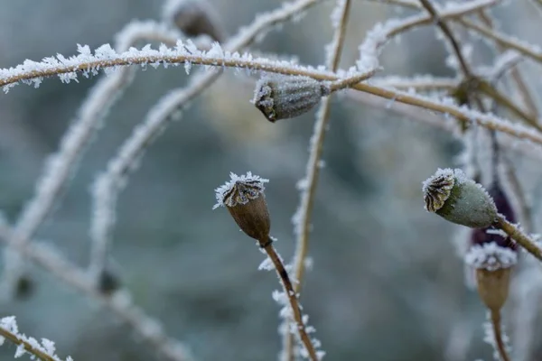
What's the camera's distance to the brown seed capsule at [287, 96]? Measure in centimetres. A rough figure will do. 21 centimeters.
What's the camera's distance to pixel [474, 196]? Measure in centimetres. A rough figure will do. 20 centimeters.
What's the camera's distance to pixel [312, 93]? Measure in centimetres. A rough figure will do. 21 centimeters.
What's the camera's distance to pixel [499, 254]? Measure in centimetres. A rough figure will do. 24 centimeters.
